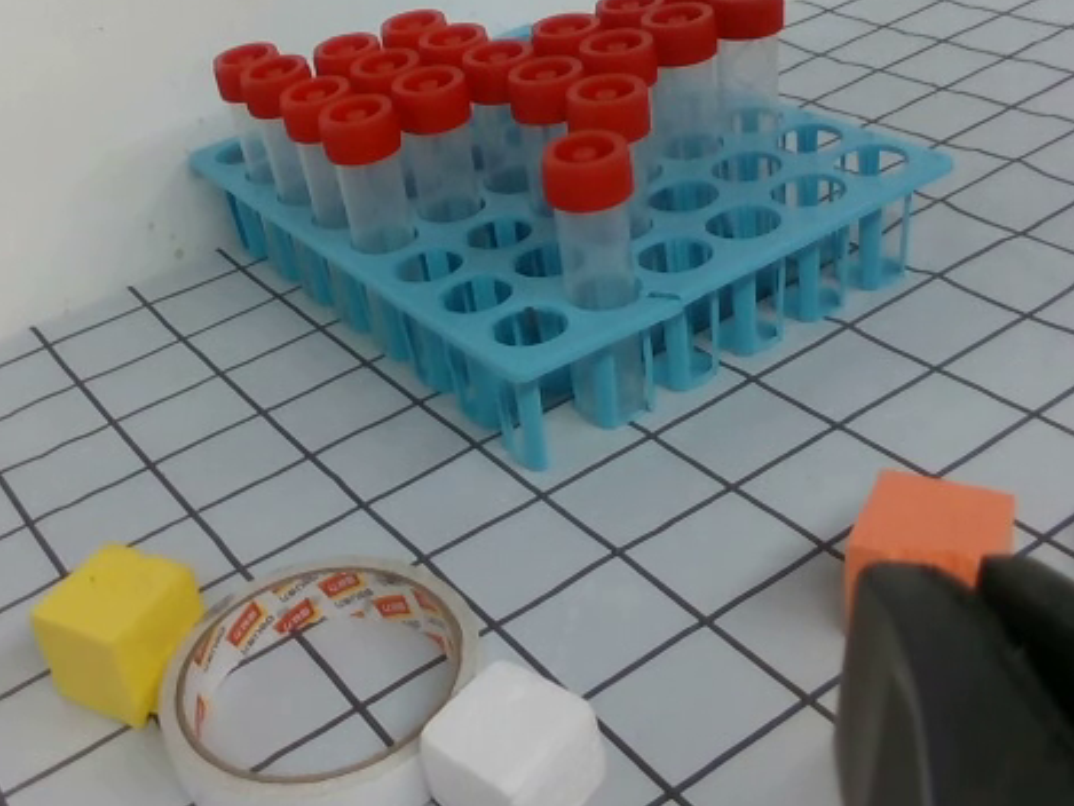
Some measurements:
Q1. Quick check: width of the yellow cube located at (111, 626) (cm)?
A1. 4.0 cm

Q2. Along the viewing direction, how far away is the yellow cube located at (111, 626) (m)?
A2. 0.397 m

